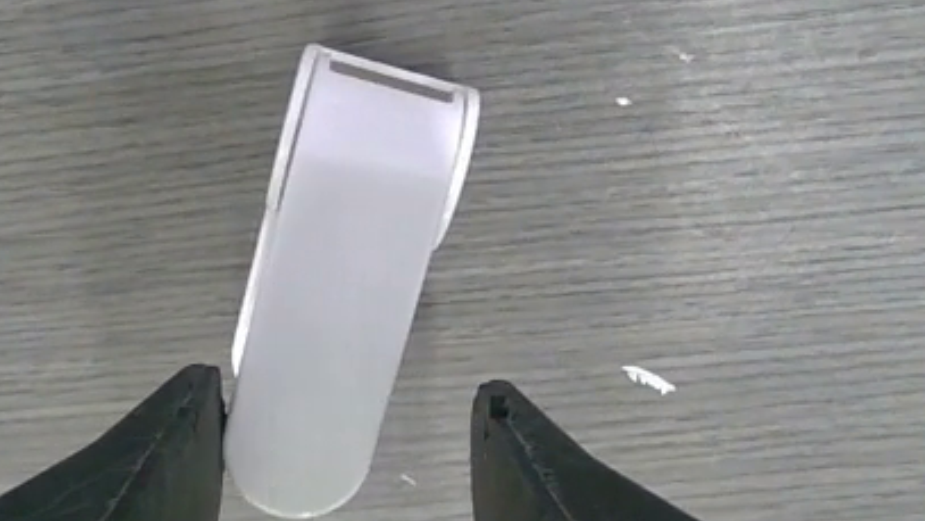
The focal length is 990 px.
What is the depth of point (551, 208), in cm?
16.7
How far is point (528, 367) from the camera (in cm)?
17.8
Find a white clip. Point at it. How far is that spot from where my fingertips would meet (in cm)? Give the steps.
Where the fingertips would meet: at (344, 402), depth ≈ 14.9 cm
White clip: at (362, 221), depth ≈ 14.4 cm
Forward = object depth − fingertip depth = 14.4 − 14.9 = -0.5 cm
Right of the fingertips ≈ 0.3 cm
Down from the fingertips ≈ -2.7 cm
Total distance = √(forward² + right² + down²) = √((-0.5)² + 0.3² + (-2.7)²) = 2.8 cm
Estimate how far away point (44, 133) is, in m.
0.17
